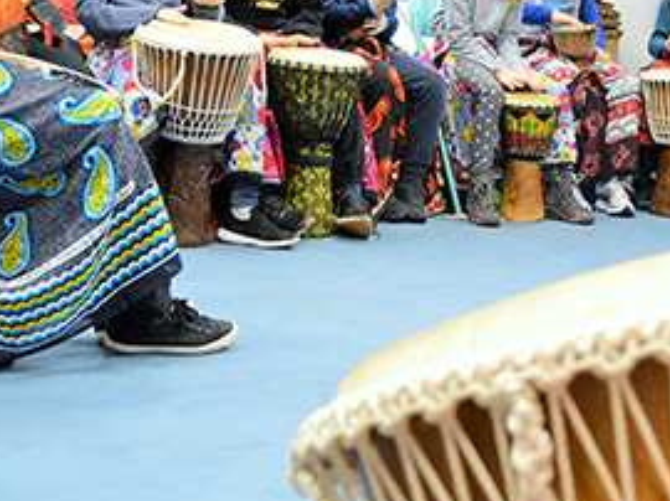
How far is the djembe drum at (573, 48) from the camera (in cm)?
546.9
